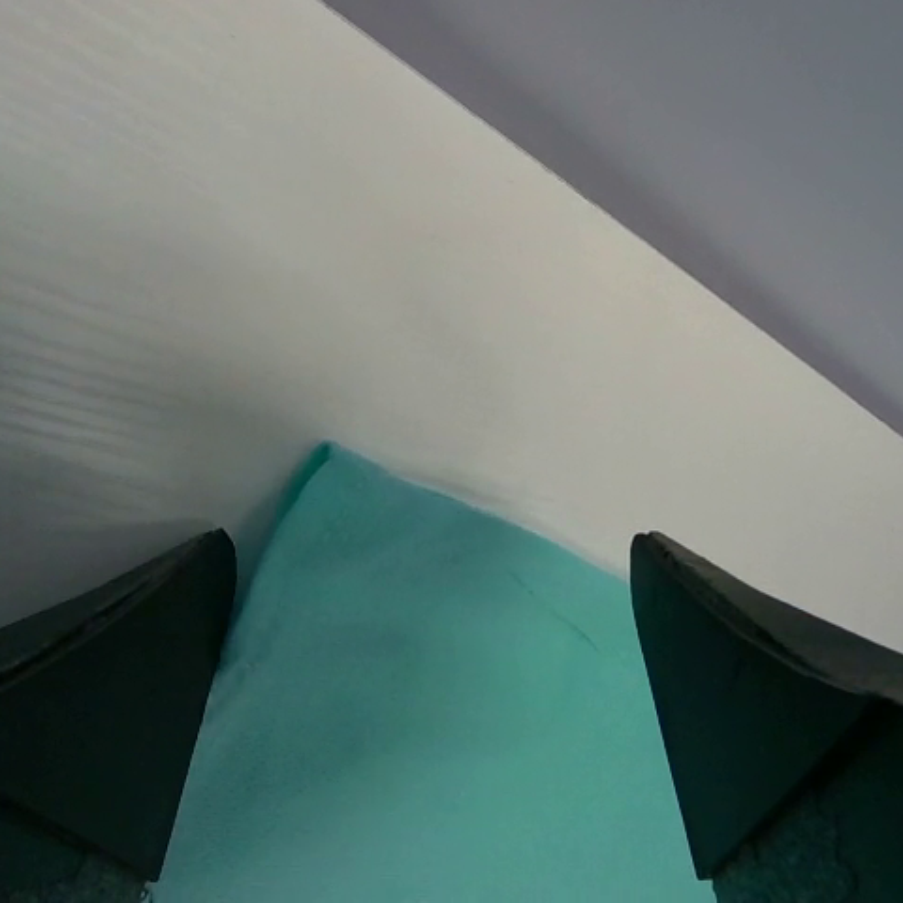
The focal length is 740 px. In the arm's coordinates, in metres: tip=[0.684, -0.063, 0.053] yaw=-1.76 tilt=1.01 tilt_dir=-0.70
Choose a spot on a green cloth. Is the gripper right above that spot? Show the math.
Green cloth: at (429, 728)
Going straight down, the gripper lands at: (366, 528)
Gap right in the image ~ 0.022 m
Gap up in the image ~ -0.054 m
Image right, in the arm's axes = (cos(yaw), sin(yaw)) = (cos(-1.76), sin(-1.76)) = (-0.188, -0.982)
Image up, in the arm's axes = (-sin(yaw), cos(yaw)) = (0.982, -0.188)
Move = gap right * image right + gap up * image up = 0.022 * (-0.188, -0.982) + (-0.054) * (0.982, -0.188) = (-0.057, -0.011) m
Target = tip + move = (0.684, -0.063) + (-0.057, -0.011) = (0.627, -0.074) m
Distance to move = sqrt((-0.057)**2 + (-0.011)**2) = 0.058 m
Lined up (within 0.02 m)? 0.058 >= 0.02, so no
